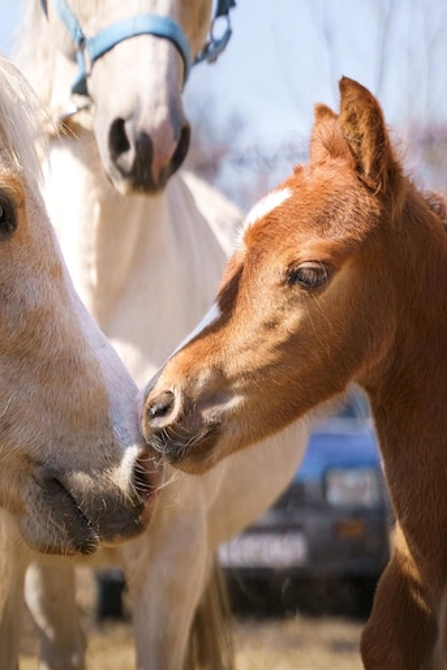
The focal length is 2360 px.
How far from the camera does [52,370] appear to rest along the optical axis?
4974 millimetres

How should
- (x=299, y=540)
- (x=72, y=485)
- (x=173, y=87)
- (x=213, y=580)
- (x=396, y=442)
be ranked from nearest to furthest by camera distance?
1. (x=72, y=485)
2. (x=396, y=442)
3. (x=173, y=87)
4. (x=213, y=580)
5. (x=299, y=540)

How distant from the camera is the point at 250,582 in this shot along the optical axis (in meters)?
17.3

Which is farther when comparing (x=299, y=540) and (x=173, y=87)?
(x=299, y=540)

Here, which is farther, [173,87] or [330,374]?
[173,87]

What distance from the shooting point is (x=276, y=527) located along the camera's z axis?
16.3 metres

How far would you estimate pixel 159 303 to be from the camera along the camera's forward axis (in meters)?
7.81

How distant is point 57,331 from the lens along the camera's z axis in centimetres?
501

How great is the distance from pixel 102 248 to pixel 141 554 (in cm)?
104

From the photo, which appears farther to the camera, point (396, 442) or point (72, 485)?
point (396, 442)

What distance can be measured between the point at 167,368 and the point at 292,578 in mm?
12238

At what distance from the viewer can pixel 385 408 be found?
5896mm

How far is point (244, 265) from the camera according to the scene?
5.60 meters

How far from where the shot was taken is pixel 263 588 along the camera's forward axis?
1779cm

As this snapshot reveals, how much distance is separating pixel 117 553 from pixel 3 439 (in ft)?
8.12

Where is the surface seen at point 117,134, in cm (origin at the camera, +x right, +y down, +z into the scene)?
(-32, -61, 718)

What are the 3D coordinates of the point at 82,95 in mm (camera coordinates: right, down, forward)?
(-457, -776, 7662)

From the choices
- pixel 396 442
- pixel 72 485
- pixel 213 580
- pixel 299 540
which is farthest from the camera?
pixel 299 540

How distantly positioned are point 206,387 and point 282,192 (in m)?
0.63

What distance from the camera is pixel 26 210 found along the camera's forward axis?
501 cm

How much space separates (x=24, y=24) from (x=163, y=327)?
136cm

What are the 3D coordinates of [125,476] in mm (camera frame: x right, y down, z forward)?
(-203, 294, 4906)

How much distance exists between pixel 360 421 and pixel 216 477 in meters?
11.6
